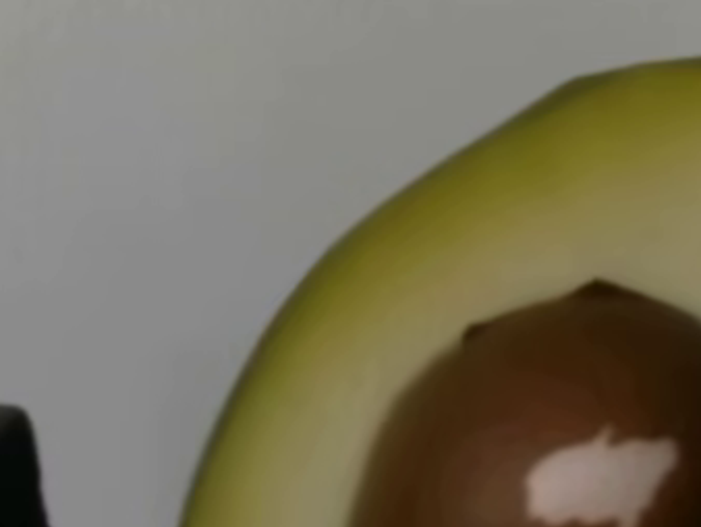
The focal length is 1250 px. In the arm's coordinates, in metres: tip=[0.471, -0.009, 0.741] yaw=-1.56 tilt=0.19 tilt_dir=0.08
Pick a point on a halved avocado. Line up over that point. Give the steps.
Halved avocado: pixel (670, 308)
Going straight down, the gripper lands at: (504, 451)
Offset right in the picture ≈ 0.015 m
Offset up in the picture ≈ 0.016 m
Picture right, in the arm's axes = (cos(yaw), sin(yaw)) = (cos(-1.56), sin(-1.56)) = (0.011, -1.000)
Picture up, in the arm's axes = (-sin(yaw), cos(yaw)) = (1.000, 0.011)
Move = offset right * picture right + offset up * picture up = 0.015 * (0.011, -1.000) + 0.016 * (1.000, 0.011) = (0.016, -0.015) m
Goal = tip + move = (0.471, -0.009) + (0.016, -0.015) = (0.487, -0.024) m
Length of the move = sqrt(0.016^2 + (-0.015)^2) = 0.022 m
Lined up before the move (within 0.02 m)? 0.022 >= 0.02, so no
